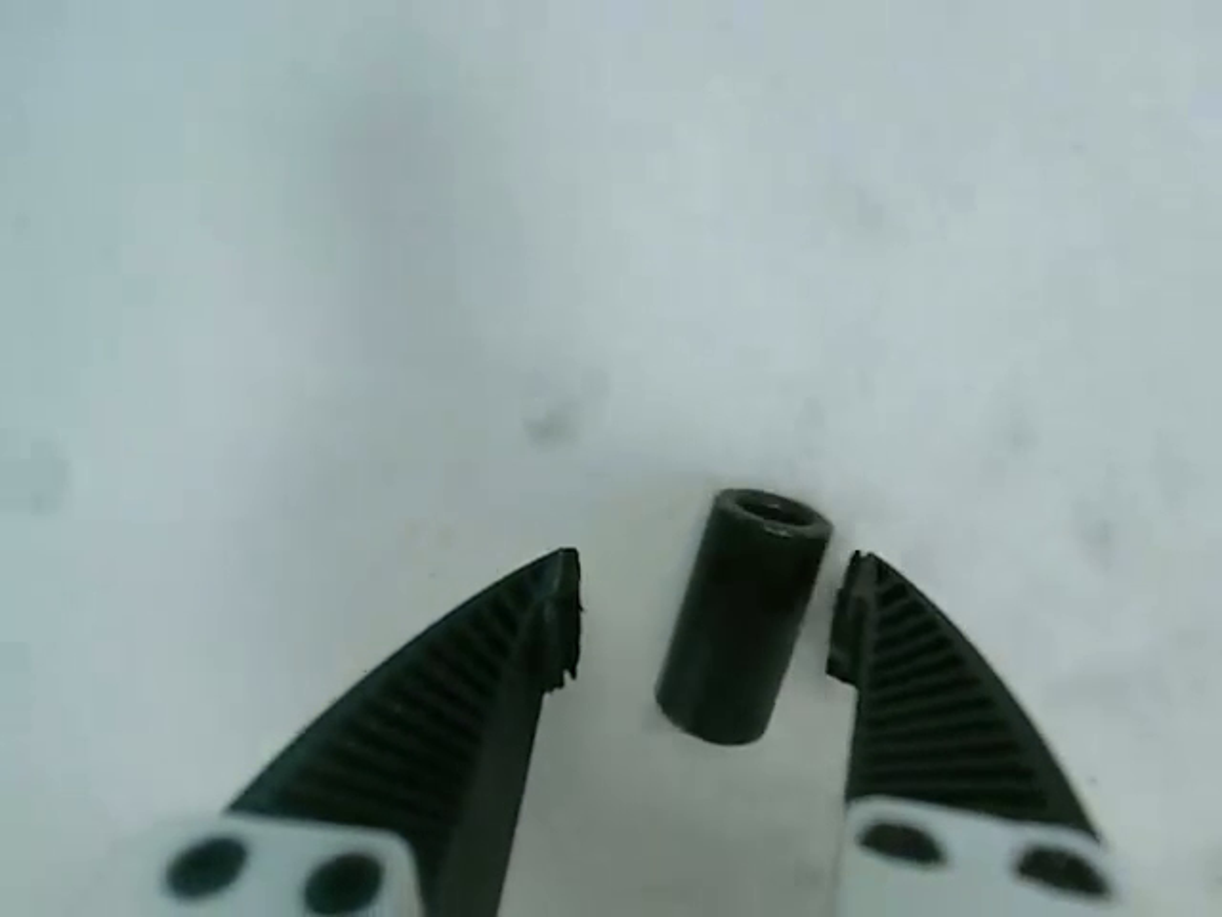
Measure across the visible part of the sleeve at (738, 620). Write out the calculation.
Physical size: about 4.3 cm
Edge pixels: (699, 738), (780, 495)
Size in pixels = sqrt((780 - 699)^2 + (738 - 495)^2) = 256 px
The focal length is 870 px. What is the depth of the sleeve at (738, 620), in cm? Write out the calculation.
Distance from the camera = focal length * physical size / size in pixels = 870 * 4.3 / 256 = 14.6 cm
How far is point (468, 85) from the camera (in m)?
0.15
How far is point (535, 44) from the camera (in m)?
0.15
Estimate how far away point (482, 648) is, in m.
0.11
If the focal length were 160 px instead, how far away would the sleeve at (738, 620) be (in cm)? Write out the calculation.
Distance from the camera = focal length * physical size / size in pixels = 160 * 4.3 / 256 = 2.7 cm
